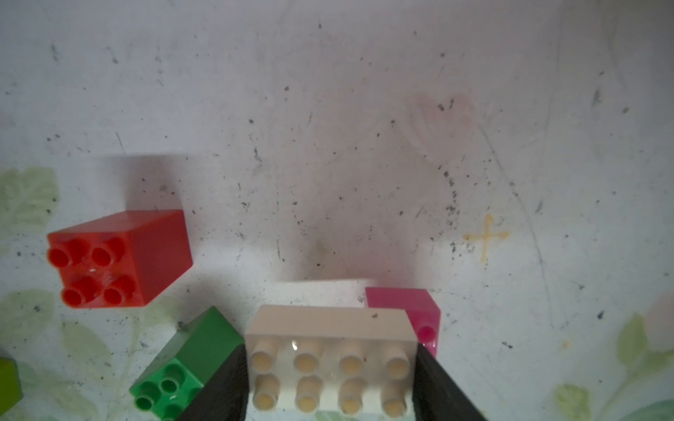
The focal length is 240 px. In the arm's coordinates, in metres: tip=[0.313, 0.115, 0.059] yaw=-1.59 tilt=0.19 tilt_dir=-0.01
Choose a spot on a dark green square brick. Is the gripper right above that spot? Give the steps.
Dark green square brick: pixel (200, 347)
Where the gripper would land: (332, 354)
Error right in the picture ≈ -0.070 m
Error up in the picture ≈ -0.019 m, after correcting for the viewing angle (in raw pixels, the point is above the landing spot)
Picture right, in the arm's axes = (cos(yaw), sin(yaw)) = (cos(-1.59), sin(-1.59)) = (-0.019, -1.000)
Picture up, in the arm's axes = (-sin(yaw), cos(yaw)) = (1.000, -0.019)
Move = error right × picture right + error up × picture up = -0.070 × (-0.019, -1.000) + (-0.019) × (1.000, -0.019) = (-0.018, 0.070) m
Goal = tip + move = (0.313, 0.115) + (-0.018, 0.070) = (0.295, 0.185) m
Distance to move = √((-0.018)² + 0.070²) = 0.072 m
Lined up (within 0.02 m)? 0.072 ≥ 0.02, so no
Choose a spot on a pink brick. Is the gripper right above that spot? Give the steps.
Pink brick: pixel (389, 300)
Where the gripper would land: (332, 354)
Error right in the picture ≈ 0.031 m
Error up in the picture ≈ 0.002 m
Picture right, in the arm's axes = (cos(yaw), sin(yaw)) = (cos(-1.59), sin(-1.59)) = (-0.019, -1.000)
Picture up, in the arm's axes = (-sin(yaw), cos(yaw)) = (1.000, -0.019)
Move = error right × picture right + error up × picture up = 0.031 × (-0.019, -1.000) + 0.002 × (1.000, -0.019) = (0.001, -0.031) m
Goal = tip + move = (0.313, 0.115) + (0.001, -0.031) = (0.314, 0.084) m
Distance to move = √(0.001² + (-0.031)²) = 0.031 m
Lined up (within 0.02 m)? 0.031 ≥ 0.02, so no
